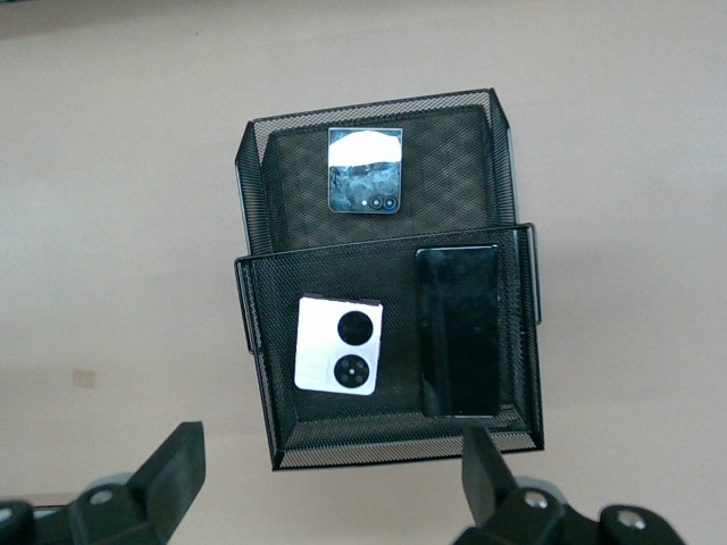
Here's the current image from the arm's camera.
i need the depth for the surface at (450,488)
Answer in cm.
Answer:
55.8 cm
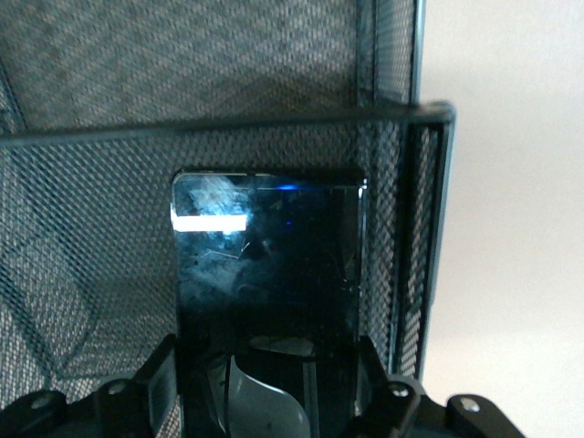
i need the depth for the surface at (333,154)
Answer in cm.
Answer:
26.2 cm
